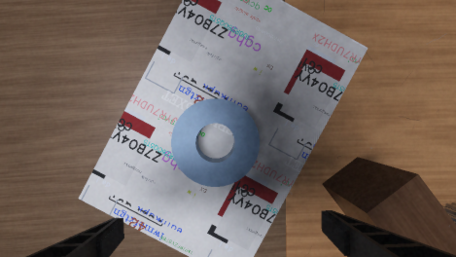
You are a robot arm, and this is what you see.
<question>Should the arm shift up or down, in the image from its camera, to be aimed at the book?</question>
<answer>up</answer>
<question>What distance is the block from the camera at? Give it in mm. Number only.</question>
<answer>144</answer>
<question>Does the end effector have to travel left to line up with the book? Yes or no?</question>
<answer>No</answer>
